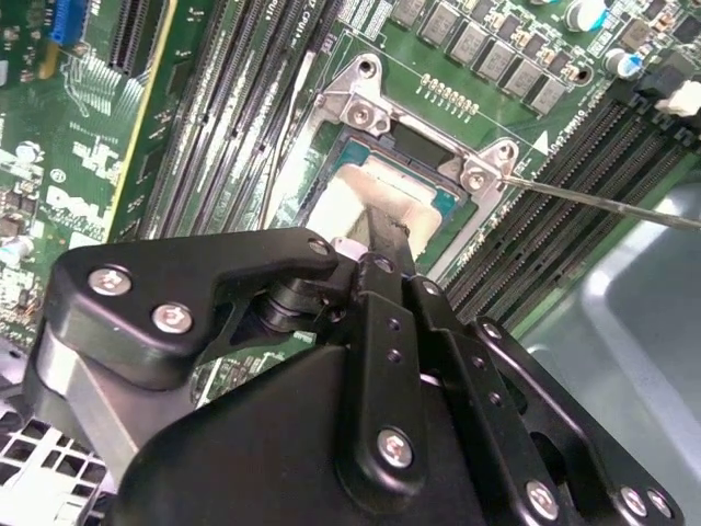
| Euclidean distance the surface at x=372, y=317 to the surface at x=496, y=458 | 3.5 cm |
| the surface at x=167, y=328 observed depth | 6.9 cm |
| estimated depth of the surface at x=372, y=317 | 9.3 cm |
| the surface at x=277, y=91 compared to the surface at x=496, y=458, nearer | The surface at x=496, y=458 |
